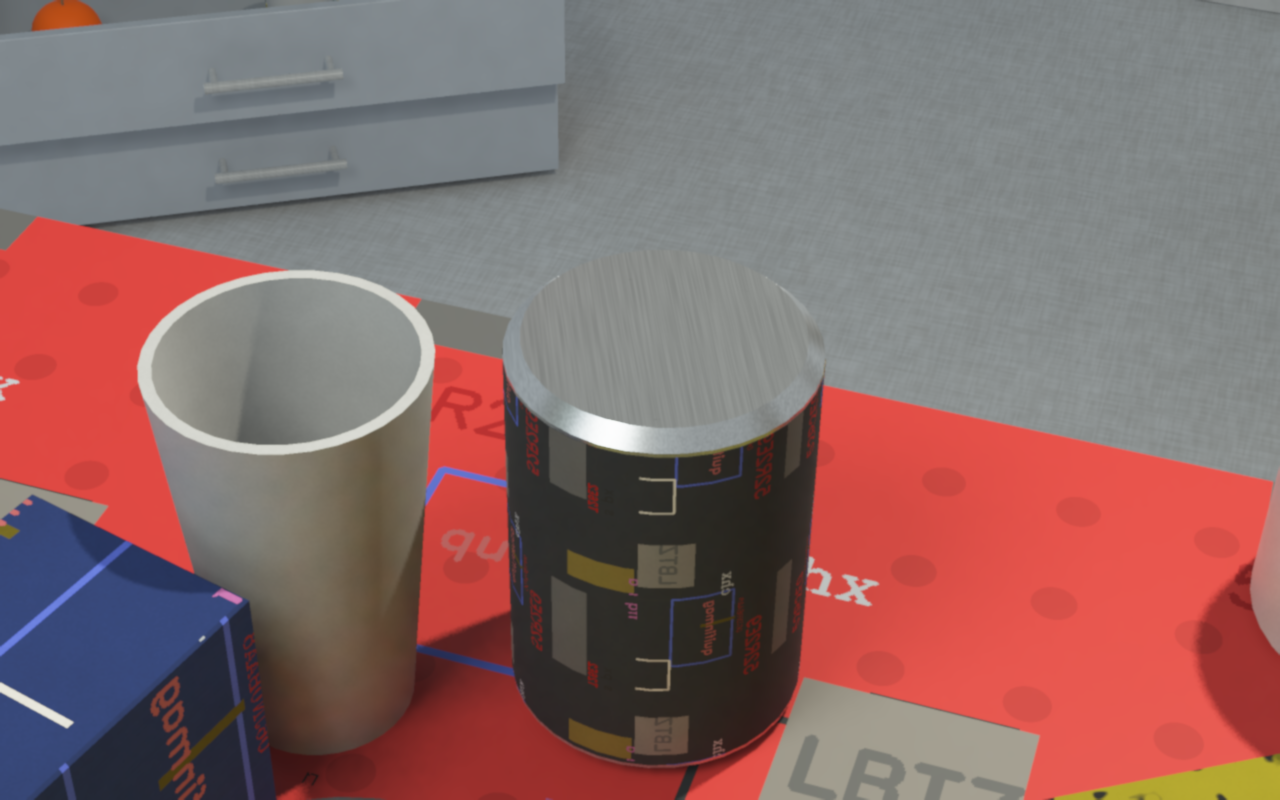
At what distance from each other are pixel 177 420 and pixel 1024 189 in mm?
1961

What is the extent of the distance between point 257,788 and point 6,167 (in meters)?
1.800

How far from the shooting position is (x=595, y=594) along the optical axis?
519mm

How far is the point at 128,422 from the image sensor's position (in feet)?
2.155

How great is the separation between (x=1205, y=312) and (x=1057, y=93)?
0.411 m

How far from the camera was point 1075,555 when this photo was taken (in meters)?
0.619

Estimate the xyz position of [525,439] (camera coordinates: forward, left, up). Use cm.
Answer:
(50.7, 2.6, -0.9)

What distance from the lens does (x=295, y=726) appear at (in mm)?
552

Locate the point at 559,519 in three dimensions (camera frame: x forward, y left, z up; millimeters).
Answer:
(511, 18, -27)

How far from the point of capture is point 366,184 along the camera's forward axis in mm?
2325

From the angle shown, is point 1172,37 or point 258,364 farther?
point 1172,37

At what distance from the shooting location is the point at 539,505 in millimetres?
515

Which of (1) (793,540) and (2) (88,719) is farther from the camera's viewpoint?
(1) (793,540)

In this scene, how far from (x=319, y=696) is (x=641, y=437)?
4.50 inches

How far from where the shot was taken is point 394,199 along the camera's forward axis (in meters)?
2.342

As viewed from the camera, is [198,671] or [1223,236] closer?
[198,671]

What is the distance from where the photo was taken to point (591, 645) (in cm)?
53.0
